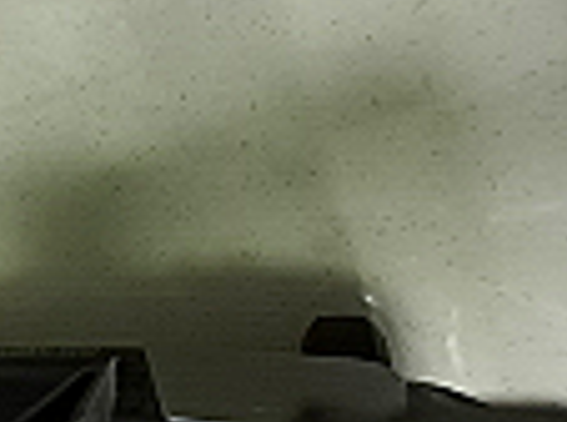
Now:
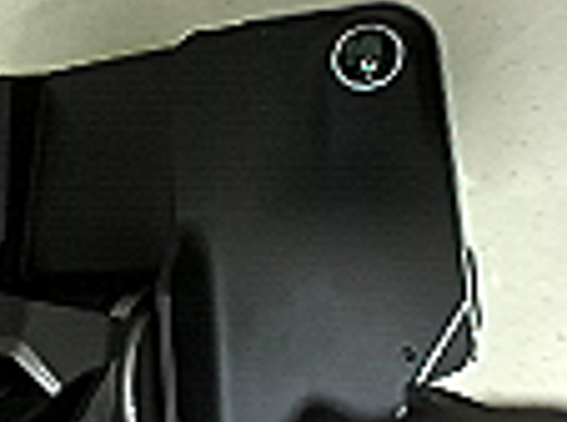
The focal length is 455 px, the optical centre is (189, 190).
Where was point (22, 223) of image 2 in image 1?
out of view
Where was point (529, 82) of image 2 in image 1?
[526, 268]
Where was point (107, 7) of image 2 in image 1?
[38, 139]
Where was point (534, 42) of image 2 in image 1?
[529, 218]
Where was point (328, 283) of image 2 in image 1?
out of view
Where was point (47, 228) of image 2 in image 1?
out of view
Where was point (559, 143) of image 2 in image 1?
out of view
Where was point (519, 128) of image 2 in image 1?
[517, 325]
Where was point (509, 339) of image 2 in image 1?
out of view
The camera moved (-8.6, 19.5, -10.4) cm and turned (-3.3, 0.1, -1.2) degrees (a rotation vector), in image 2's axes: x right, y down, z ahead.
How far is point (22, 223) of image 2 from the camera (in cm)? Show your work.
Same point in image 1: out of view, so can't triangulate
Depth by eye ≈ 50.1 cm
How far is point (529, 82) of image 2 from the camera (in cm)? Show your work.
Same point in image 1: (526, 268)
Lens distortion: small
Corrected for the turn = (526, 268) rotated by (3.3, -0.1, 1.2) degrees = (520, 248)
Parallax in y = 248 − 82 = 166 px
Pixels from centre = 248 − 190 = 58 px
Depth = (focal length × move down − pixels from centre × move ahead) / parallax = (455 × 19.5 − 58 × (-10.4)) / 166 = (8872.5 − (-603.2)) / 166 = 9475.7 / 166 = 57.1 cm
